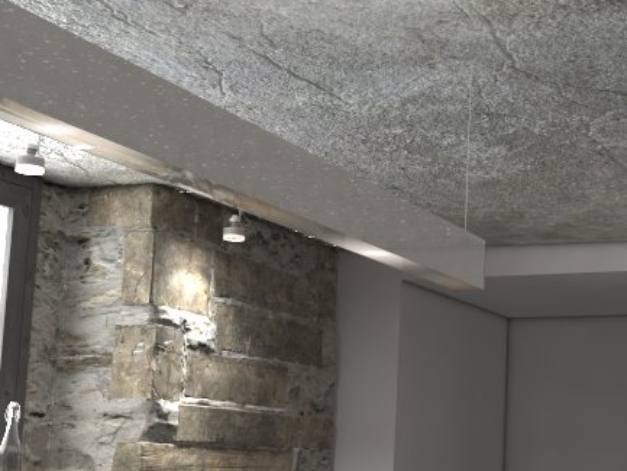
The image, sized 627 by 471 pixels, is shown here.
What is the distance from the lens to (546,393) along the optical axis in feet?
21.3

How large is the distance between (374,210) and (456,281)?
0.46 meters

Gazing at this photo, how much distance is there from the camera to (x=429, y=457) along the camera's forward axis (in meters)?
5.67

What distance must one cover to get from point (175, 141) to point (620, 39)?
1266mm

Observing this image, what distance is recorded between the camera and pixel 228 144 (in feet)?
6.33

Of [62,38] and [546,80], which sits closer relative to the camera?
[62,38]

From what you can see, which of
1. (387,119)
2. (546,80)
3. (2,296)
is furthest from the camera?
(2,296)

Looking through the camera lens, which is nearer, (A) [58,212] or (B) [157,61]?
(B) [157,61]

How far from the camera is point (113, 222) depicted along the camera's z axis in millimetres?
4505

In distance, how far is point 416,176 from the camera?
4.12 meters

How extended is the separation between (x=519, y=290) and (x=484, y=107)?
8.09ft

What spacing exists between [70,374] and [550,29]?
7.91ft

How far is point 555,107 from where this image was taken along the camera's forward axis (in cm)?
325

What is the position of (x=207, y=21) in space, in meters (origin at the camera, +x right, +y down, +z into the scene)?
(-0.22, -0.45, 2.80)

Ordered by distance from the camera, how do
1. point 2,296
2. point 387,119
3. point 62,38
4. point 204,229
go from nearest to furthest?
1. point 62,38
2. point 387,119
3. point 2,296
4. point 204,229

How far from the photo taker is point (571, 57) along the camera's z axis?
2.85 meters

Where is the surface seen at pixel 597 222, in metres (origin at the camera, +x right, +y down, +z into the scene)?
(1.05, -0.05, 4.70)

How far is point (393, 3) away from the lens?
2.60 metres

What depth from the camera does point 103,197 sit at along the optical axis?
179 inches

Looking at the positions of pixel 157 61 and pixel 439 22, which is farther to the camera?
pixel 157 61

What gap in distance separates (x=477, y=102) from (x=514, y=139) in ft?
1.26

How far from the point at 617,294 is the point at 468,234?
122 inches

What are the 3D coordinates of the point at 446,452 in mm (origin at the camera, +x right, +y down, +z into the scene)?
(610, 999, 5849)
